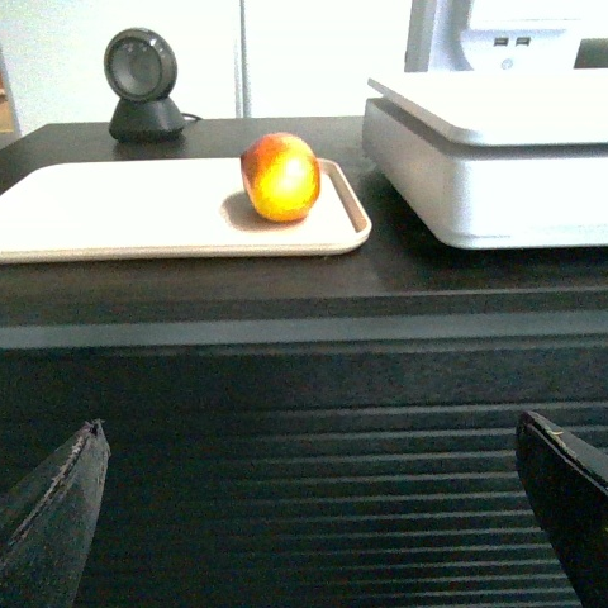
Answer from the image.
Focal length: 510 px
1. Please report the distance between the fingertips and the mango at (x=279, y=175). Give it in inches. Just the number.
11.9
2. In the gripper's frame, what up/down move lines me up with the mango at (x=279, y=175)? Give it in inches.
down 1.3
